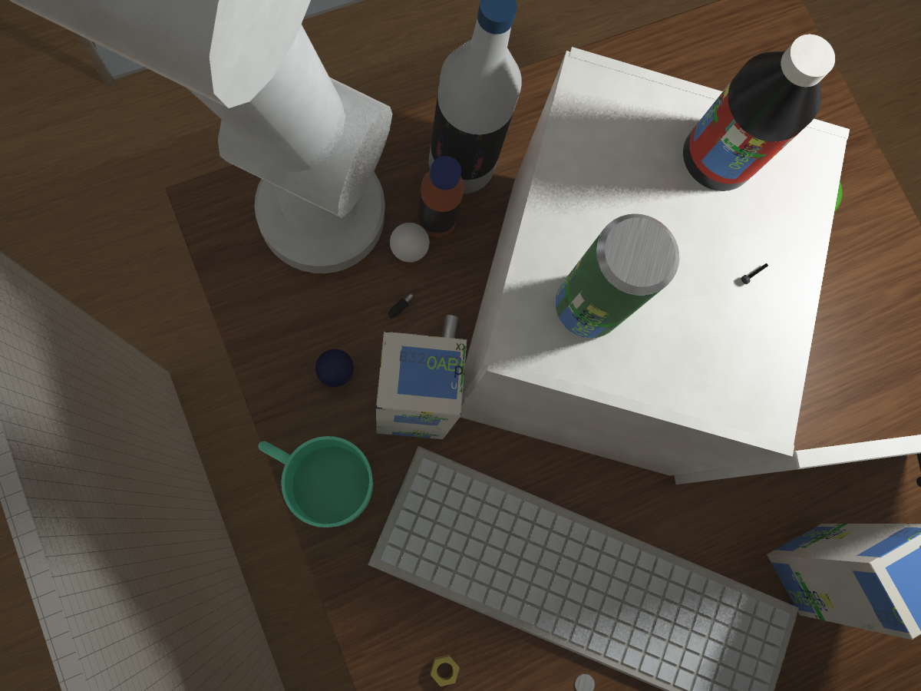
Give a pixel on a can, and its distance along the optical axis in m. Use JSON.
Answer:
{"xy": [617, 275], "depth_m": 0.518}

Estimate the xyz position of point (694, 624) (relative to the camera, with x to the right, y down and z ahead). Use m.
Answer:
(0.241, 0.286, 0.866)

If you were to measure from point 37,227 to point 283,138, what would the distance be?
135.0cm

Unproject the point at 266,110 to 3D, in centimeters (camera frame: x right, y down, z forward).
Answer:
(-12.1, -14.7, 52.7)

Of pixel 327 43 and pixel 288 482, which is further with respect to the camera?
pixel 327 43

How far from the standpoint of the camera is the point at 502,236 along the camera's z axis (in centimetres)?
89.0

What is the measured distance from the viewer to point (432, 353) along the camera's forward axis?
2.320ft

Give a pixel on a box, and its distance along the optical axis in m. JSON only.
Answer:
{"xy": [420, 385], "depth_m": 0.701}

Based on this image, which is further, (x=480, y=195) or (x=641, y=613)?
(x=480, y=195)

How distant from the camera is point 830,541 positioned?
0.83 metres

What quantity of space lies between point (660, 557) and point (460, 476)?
22.6 centimetres

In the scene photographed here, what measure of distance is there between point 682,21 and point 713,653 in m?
0.73

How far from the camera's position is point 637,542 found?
880 mm

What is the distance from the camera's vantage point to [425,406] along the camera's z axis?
0.70 meters

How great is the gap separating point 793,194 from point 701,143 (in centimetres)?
10.1

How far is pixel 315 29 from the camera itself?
1.87 m

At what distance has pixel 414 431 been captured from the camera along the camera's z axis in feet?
2.75

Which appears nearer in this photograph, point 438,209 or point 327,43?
point 438,209

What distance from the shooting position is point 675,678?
856 millimetres
